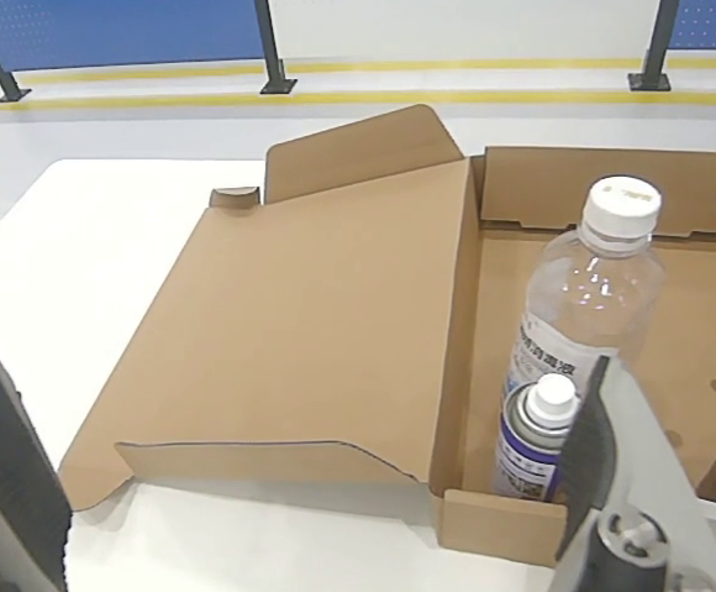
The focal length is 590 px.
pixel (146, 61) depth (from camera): 105in
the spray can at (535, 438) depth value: 11in
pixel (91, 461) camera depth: 16in
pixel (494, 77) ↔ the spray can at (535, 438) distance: 92in
